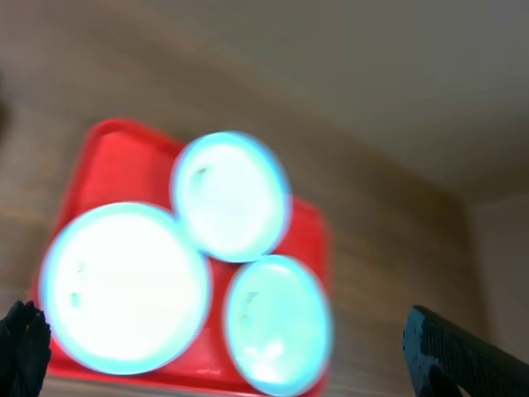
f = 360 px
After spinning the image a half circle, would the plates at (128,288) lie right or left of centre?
Right

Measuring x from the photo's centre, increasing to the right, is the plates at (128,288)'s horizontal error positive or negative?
Negative

